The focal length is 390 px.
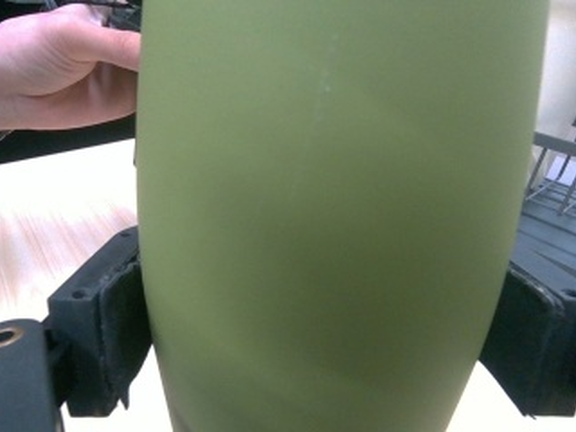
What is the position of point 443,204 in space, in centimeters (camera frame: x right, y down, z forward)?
(2.1, -0.2, 5.3)

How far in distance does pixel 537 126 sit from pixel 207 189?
34.1 cm

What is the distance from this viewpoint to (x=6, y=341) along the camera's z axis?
0.060 metres

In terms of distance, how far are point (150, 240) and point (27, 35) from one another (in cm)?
21.3

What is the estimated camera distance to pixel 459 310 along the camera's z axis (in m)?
0.062

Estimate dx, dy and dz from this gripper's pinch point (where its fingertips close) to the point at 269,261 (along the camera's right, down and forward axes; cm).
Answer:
(-0.6, 0.0, -5.8)

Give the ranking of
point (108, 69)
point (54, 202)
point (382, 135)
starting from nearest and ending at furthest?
point (382, 135)
point (108, 69)
point (54, 202)

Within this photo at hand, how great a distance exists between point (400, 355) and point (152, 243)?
0.044 meters

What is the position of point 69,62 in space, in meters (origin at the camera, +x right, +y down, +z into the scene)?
(-0.124, -0.087, 0.215)

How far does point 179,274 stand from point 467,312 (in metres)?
0.046

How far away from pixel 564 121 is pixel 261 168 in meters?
0.349

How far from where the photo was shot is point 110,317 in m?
0.069

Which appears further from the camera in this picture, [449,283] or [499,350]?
[499,350]

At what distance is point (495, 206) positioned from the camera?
57 mm

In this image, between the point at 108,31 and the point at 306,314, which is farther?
the point at 108,31

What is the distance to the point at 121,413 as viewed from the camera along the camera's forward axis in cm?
19.3

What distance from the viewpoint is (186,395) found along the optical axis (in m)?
0.073

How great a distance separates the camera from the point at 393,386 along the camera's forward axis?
0.209ft

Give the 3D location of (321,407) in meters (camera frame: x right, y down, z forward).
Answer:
(0.005, 0.031, 0.063)

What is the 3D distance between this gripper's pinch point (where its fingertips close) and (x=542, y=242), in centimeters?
30.2

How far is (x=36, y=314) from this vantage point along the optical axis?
24.2 cm

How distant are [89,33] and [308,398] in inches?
8.70

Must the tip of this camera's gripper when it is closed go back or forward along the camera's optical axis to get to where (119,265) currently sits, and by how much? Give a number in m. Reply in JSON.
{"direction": "back", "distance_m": 0.037}

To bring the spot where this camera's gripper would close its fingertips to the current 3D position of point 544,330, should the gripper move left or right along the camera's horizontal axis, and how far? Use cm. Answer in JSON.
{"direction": "right", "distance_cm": 4.2}

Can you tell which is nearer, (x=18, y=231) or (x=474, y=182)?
(x=474, y=182)

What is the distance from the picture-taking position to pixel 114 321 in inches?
2.76

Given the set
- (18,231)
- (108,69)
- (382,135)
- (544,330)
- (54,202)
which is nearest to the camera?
(382,135)
